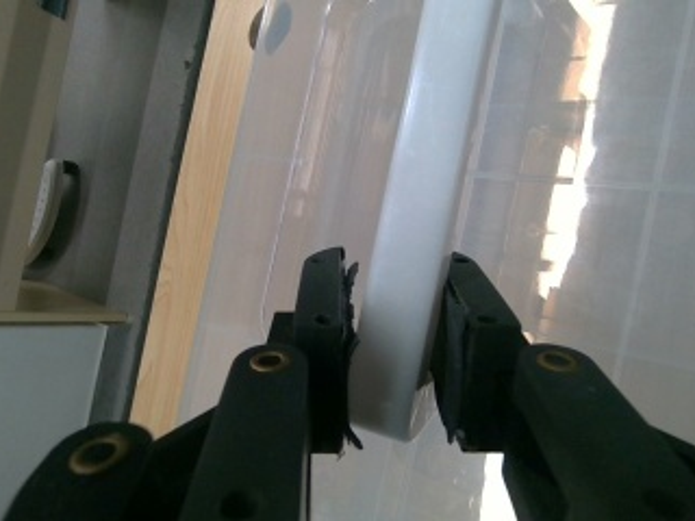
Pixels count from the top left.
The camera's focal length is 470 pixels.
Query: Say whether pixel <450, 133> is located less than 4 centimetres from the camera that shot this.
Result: No.
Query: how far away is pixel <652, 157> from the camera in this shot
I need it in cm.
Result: About 25.0 centimetres.
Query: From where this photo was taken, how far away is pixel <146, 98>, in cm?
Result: About 153.3 centimetres.
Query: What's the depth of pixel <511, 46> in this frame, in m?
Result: About 0.293 metres.
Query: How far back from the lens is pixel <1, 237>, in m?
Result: About 1.152 metres.
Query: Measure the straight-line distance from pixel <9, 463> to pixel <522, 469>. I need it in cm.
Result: About 156.2 centimetres.
